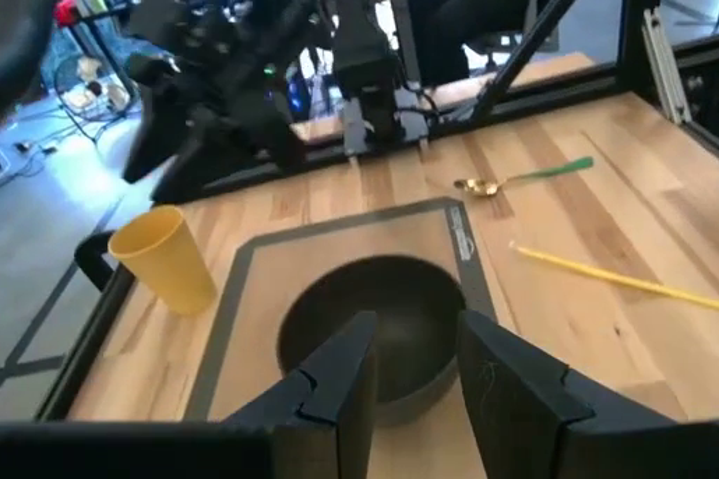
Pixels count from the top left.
Pick the farther one: the yellow cup near (154,245) or the gold spoon near (479,187).
=> The gold spoon
Tell me how wide the yellow cup near (154,245) is.
=> Roughly 69 millimeters
